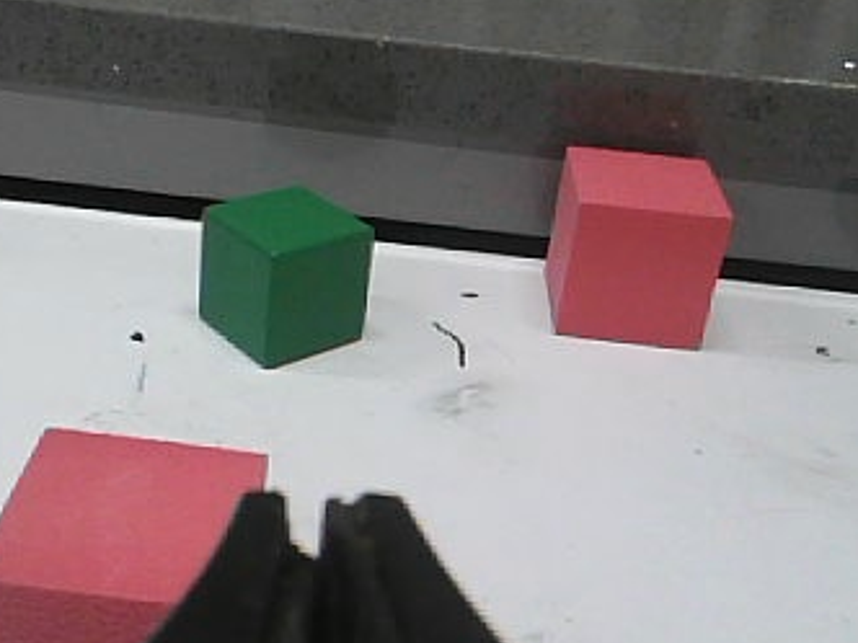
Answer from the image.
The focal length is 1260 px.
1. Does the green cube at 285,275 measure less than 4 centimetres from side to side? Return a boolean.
False
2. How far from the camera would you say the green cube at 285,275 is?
46.4 centimetres.
